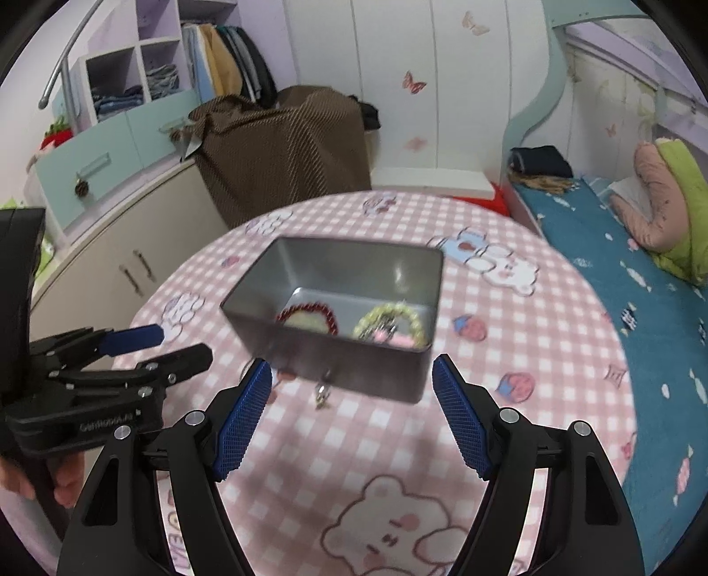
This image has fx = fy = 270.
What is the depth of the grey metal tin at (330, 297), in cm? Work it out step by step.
Physical size ≈ 13.0 cm
Edge pixels: (322, 403), (335, 238)
Size in pixels = √((335 − 322)² + (403 − 238)²) = 166 px
Depth = focal length × physical size ÷ size in pixels = 270 × 13.0 ÷ 166 = 21.1 cm
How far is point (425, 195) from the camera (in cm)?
40.9
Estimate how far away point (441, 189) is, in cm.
119.2
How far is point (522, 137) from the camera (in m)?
1.07
